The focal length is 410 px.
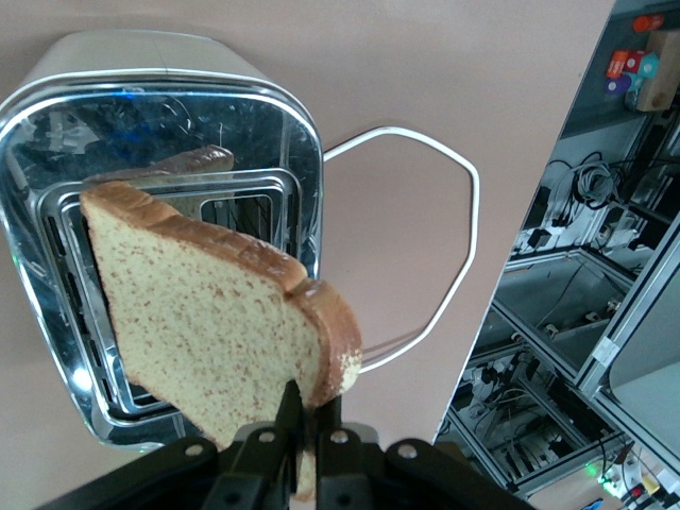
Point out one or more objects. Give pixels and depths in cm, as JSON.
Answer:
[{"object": "bread", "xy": [211, 329], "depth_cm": 16.8}]

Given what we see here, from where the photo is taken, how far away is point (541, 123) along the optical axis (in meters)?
0.517

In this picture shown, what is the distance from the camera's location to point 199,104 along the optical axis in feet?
0.579

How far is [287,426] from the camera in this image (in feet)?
0.410

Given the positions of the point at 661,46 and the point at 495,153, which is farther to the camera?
the point at 661,46

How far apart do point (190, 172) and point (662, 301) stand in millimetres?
1251

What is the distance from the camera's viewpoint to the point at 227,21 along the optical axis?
32.0 cm

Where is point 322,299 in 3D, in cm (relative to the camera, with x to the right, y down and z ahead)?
(-0.7, 1.4, 13.8)

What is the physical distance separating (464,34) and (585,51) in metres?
0.183

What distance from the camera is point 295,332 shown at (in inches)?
5.44

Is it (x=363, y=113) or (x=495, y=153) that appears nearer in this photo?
(x=363, y=113)

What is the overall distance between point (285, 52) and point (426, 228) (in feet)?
0.917

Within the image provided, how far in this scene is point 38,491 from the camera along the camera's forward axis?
0.498m

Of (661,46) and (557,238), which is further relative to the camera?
(557,238)

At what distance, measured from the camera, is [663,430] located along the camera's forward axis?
42.88 inches

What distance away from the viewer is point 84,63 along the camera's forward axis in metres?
0.181

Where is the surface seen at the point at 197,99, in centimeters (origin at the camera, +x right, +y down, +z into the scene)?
(-6.2, -6.8, 17.5)

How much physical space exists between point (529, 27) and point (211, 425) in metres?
0.483
